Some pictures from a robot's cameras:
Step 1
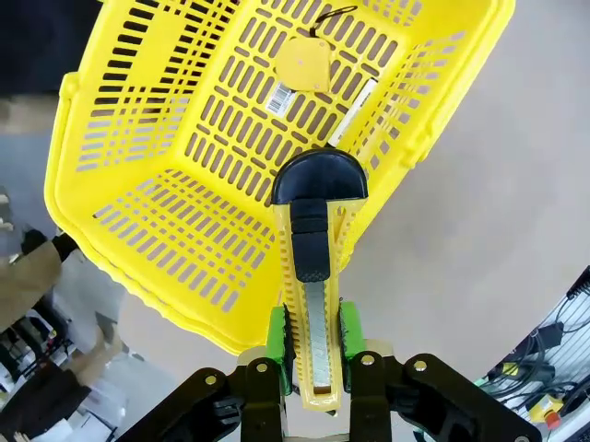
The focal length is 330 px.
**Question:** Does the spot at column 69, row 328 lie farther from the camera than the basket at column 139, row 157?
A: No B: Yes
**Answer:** B

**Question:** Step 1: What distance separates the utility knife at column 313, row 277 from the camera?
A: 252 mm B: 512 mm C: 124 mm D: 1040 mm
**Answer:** C

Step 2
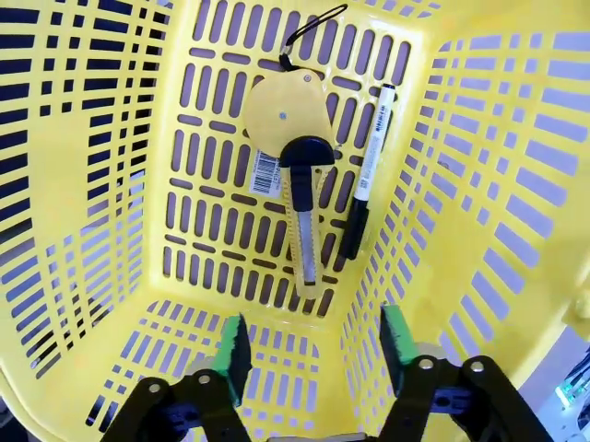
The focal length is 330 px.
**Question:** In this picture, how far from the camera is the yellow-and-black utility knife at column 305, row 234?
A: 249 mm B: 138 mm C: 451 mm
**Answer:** A

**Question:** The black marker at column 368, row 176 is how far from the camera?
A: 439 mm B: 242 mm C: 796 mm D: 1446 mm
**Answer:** B

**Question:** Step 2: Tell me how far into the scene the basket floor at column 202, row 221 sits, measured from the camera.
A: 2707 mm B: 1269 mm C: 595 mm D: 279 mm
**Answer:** D

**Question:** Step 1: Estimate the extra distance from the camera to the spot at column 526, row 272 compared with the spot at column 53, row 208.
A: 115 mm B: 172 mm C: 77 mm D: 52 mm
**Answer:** A

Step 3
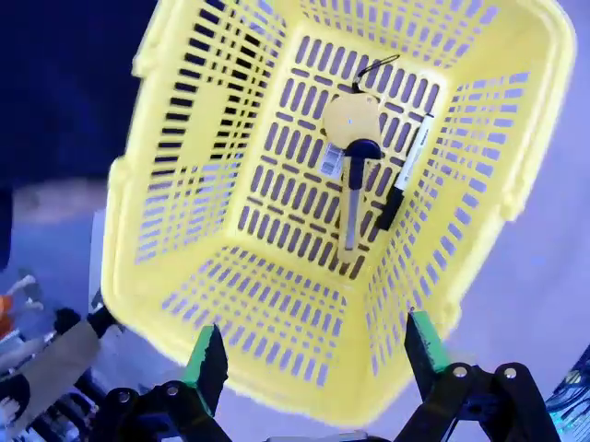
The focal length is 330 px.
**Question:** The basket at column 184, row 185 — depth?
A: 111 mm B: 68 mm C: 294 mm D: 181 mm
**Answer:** C

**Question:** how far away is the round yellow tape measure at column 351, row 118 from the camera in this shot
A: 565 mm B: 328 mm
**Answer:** B

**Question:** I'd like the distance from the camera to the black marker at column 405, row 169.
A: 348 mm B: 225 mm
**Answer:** A

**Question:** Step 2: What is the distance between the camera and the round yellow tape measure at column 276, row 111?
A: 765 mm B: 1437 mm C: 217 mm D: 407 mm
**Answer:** C

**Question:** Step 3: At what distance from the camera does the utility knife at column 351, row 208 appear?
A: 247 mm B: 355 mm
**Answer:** B

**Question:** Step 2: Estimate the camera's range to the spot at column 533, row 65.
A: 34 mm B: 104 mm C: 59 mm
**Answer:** B

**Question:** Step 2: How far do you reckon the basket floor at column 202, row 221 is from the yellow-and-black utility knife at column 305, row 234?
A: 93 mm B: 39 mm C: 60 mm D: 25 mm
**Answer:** A

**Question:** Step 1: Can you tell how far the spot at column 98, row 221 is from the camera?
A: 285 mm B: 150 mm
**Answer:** A

